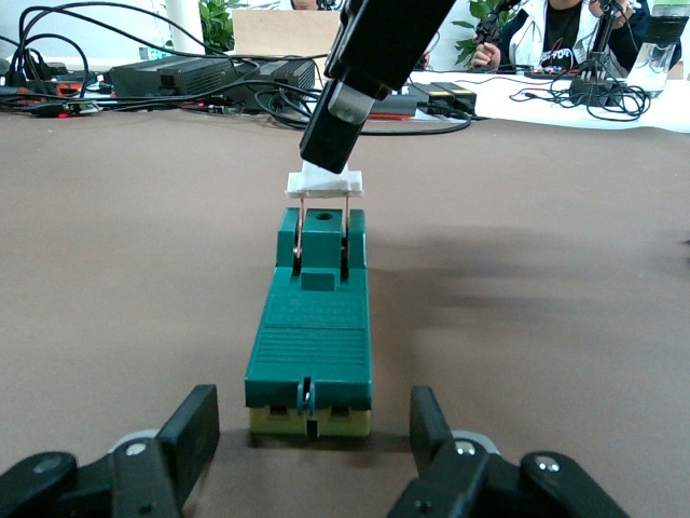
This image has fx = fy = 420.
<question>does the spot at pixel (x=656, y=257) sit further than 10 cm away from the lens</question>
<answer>yes</answer>
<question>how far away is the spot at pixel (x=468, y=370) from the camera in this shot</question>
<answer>The depth is 18.3 cm.</answer>
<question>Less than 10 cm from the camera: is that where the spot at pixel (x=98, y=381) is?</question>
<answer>no</answer>
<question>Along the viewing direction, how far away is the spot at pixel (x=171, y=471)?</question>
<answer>It's roughly 11.6 cm from the lens.</answer>
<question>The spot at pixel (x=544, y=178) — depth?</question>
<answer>Estimated at 40.1 cm.</answer>
